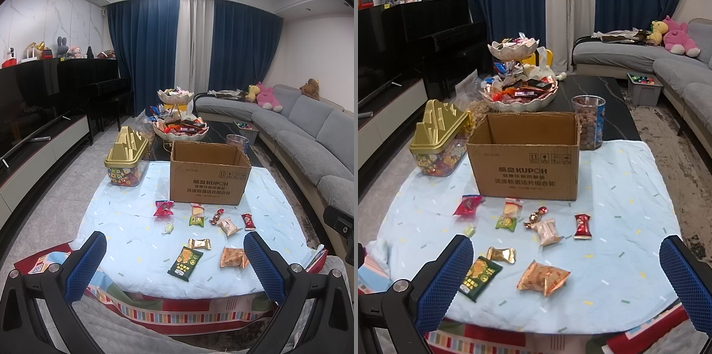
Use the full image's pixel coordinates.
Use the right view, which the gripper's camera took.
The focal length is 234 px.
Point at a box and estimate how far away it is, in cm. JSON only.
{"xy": [525, 158], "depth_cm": 46.1}
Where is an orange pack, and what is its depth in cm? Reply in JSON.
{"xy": [544, 278], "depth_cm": 34.8}
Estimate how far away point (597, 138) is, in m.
0.674
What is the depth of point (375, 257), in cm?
35.3
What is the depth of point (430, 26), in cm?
170.7
